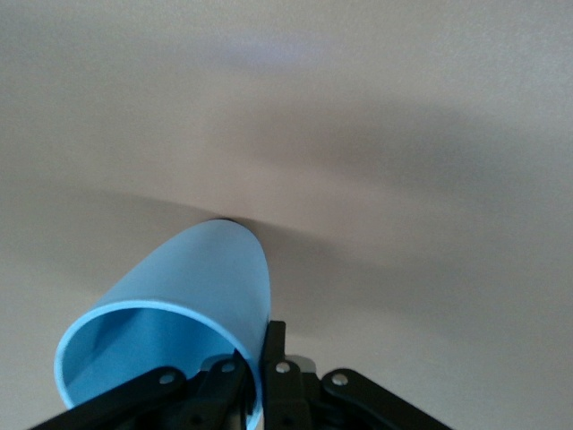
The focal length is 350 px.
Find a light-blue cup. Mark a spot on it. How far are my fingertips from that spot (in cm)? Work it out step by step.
Where the fingertips would meet: at (265, 342), depth ≈ 16.4 cm
Light-blue cup: at (192, 305), depth ≈ 12.8 cm
Ahead = object depth − fingertip depth = 12.8 − 16.4 = -3.6 cm
Right of the fingertips ≈ -2.5 cm
Down from the fingertips ≈ -2.7 cm
Distance = √(ahead² + right² + down²) = √((-3.6)² + (-2.5)² + (-2.7)²) = 5.1 cm
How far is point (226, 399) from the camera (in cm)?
9.8
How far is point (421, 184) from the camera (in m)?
0.201
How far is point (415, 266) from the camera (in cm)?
22.5
